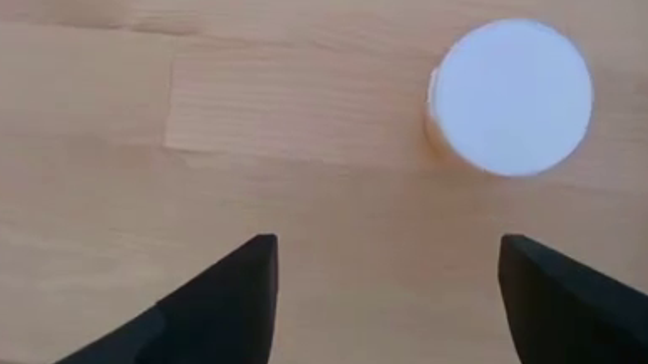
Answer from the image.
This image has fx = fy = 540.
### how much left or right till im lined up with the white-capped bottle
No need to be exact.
Measured sideways from the fingers, the position of the white-capped bottle is 4 centimetres to the right.

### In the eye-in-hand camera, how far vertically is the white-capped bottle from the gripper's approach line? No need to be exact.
In the end effector frame, the vertical misalignment between the approach axis and the white-capped bottle is 2 centimetres up.

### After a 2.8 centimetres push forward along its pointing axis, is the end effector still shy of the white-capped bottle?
yes

